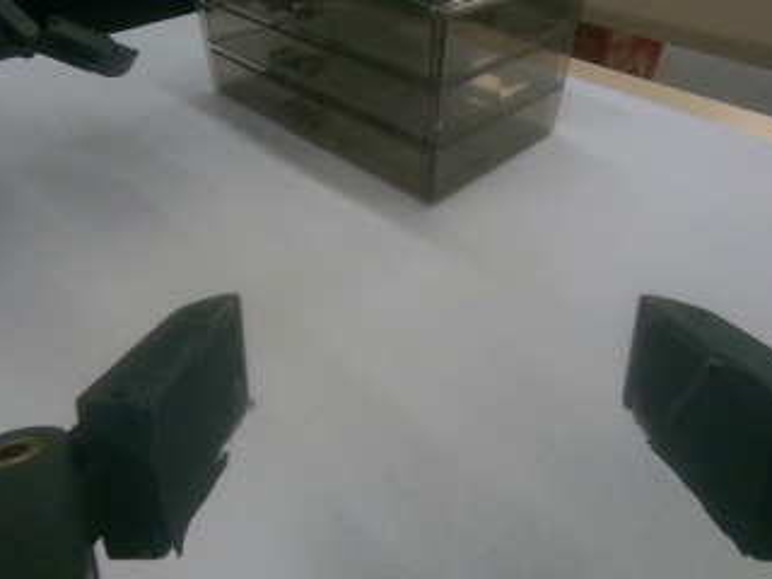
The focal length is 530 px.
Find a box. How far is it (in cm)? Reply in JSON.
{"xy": [399, 85], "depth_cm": 27.8}
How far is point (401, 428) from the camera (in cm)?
20.3
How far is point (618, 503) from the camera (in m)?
0.182
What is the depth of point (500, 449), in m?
0.196
